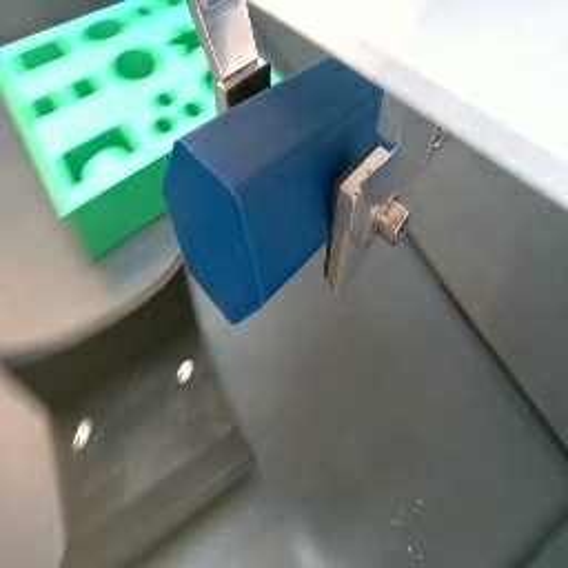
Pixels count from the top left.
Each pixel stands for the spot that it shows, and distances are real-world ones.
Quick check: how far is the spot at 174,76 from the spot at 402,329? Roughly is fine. 30 cm
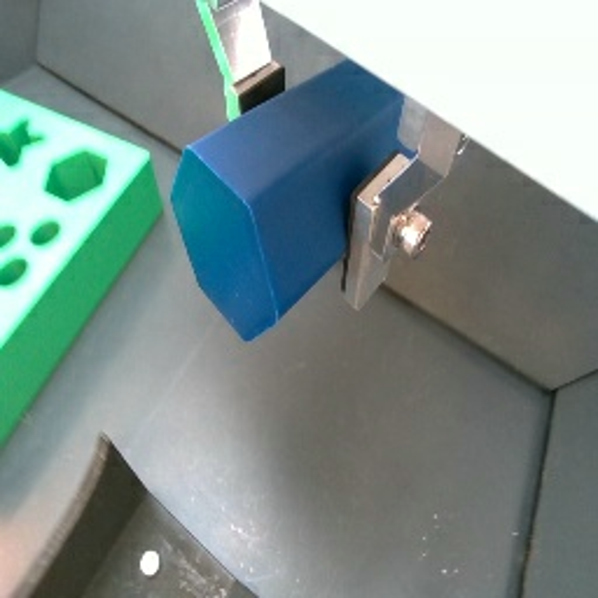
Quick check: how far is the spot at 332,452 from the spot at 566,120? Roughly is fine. 23 cm
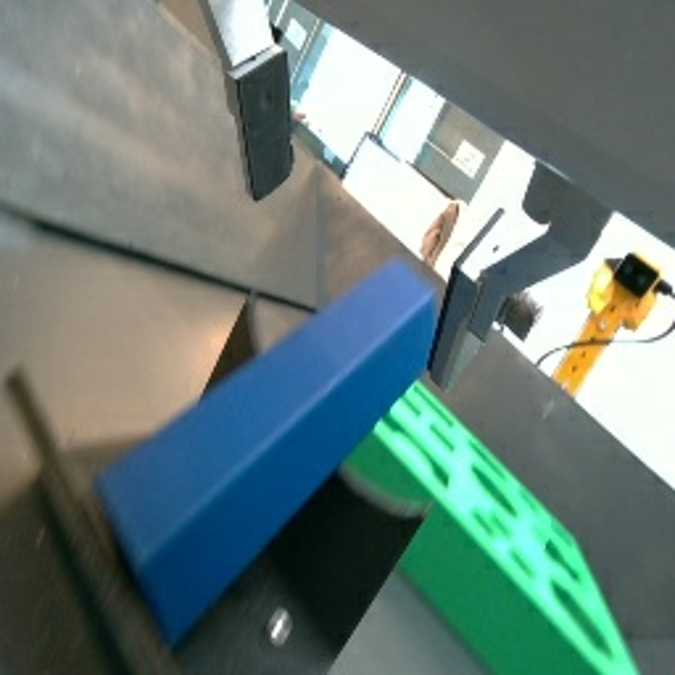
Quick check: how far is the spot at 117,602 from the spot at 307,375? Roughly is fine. 8 cm
